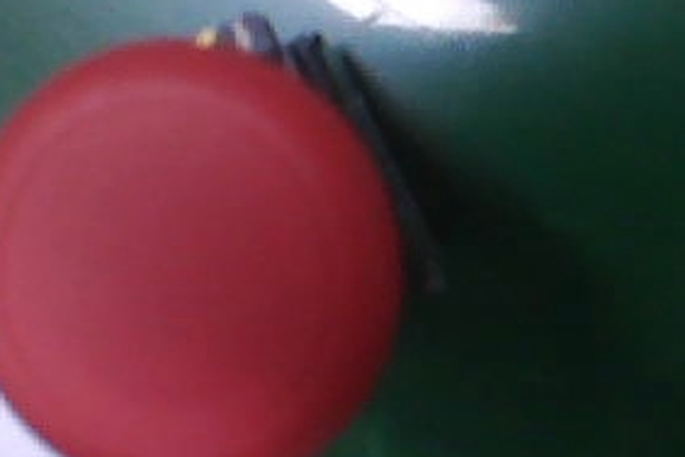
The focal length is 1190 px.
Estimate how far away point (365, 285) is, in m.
0.101
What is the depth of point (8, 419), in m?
0.261
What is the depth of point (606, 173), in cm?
17.0
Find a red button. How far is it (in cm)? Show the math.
Location: (180, 273)
Edge pixels: (22, 106), (343, 427)
Size in the image = sqrt((343 - 22)^2 + (427 - 106)^2) = 454 px
Real size ≈ 3.9 cm
Depth = focal length * real size / size in the image = 1190 * 3.9 / 454 = 10.2 cm
